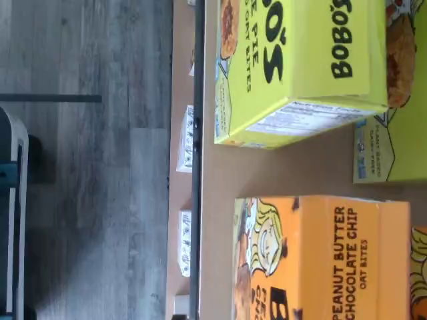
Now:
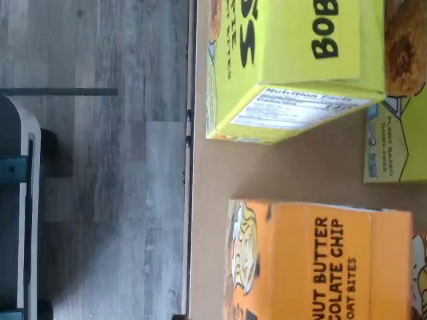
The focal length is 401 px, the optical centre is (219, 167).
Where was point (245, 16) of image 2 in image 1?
[270, 40]
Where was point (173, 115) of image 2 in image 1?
[156, 122]
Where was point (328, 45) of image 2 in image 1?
[344, 67]
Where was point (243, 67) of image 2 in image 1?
[268, 82]
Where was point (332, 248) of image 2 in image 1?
[348, 231]
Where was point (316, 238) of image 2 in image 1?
[335, 223]
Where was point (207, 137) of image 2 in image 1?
[215, 142]
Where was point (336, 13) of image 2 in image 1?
[350, 41]
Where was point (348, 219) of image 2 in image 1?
[361, 208]
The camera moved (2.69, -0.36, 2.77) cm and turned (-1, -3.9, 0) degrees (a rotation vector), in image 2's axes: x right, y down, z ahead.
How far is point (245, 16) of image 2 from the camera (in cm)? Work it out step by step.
Match in image 1: (270, 40)
Lens distortion: small
Without the rotation = (270, 40) rotated by (1, 3.9, 0) degrees = (298, 31)
Disparity in x = 298 - 245 = 53 px
Pixels from centre = 298 - 219 = 79 px
Depth = (focal length * move right - pixels from centre * move ahead) / disparity = (401 * 2.69 - 79 * 2.77) / 53 = (1078.69 - 218.83) / 53 = 859.86 / 53 = 16.2 cm
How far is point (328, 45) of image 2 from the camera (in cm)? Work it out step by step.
Match in image 1: (344, 67)
Lens distortion: small
Without the rotation = (344, 67) rotated by (1, 3.9, 0) degrees = (375, 57)
Disparity in x = 375 - 328 = 47 px
Pixels from centre = 375 - 219 = 156 px
Depth = (focal length * move right - pixels from centre * move ahead) / disparity = (401 * 2.69 - 156 * 2.77) / 47 = (1078.69 - 432.12) / 47 = 646.57 / 47 = 13.8 cm
